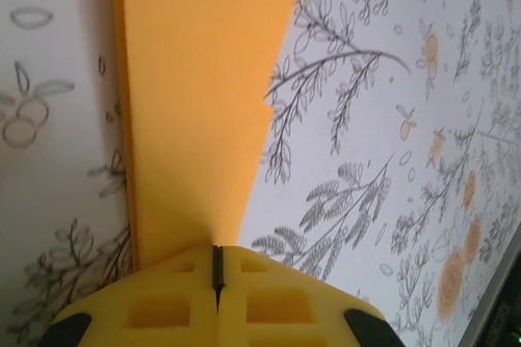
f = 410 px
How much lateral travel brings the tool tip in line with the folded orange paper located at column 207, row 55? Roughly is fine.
2 millimetres to the left.

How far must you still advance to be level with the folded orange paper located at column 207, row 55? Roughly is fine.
15 millimetres.

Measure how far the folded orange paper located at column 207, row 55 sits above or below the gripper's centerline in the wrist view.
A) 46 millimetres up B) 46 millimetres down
A

